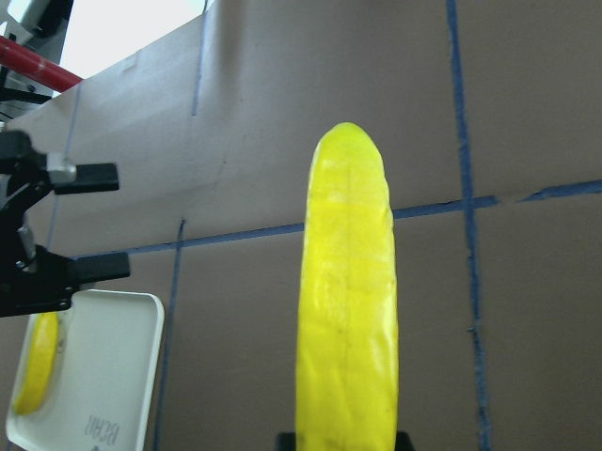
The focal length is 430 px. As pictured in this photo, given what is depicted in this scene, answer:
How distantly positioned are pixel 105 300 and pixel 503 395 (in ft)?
1.91

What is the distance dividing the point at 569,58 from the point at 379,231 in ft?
1.16

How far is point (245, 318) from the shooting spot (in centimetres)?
51.4

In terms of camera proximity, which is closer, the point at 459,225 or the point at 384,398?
the point at 384,398

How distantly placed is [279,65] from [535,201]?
375 millimetres

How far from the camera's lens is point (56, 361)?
725mm

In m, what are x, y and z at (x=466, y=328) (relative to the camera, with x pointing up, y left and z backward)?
(-0.089, -0.139, -0.369)

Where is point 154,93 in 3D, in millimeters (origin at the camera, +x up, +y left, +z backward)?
(229, 258, -761)

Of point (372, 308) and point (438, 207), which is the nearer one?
point (372, 308)

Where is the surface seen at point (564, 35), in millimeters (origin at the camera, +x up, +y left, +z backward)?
(167, -232, -382)

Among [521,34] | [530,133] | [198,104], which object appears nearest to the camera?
[530,133]

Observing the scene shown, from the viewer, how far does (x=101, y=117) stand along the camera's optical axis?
2.818ft

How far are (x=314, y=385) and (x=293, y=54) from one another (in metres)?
0.54

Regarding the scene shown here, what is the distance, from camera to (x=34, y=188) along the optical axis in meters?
0.32

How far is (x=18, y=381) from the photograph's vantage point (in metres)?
0.76

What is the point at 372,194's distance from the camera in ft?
0.43

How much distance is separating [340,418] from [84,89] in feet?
3.32

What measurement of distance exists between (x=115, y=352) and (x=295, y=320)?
1.070ft

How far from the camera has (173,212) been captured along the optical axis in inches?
25.36

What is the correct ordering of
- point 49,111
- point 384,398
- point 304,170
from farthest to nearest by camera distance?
point 49,111, point 304,170, point 384,398

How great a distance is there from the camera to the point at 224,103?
0.64 meters

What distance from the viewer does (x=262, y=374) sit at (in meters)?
0.48
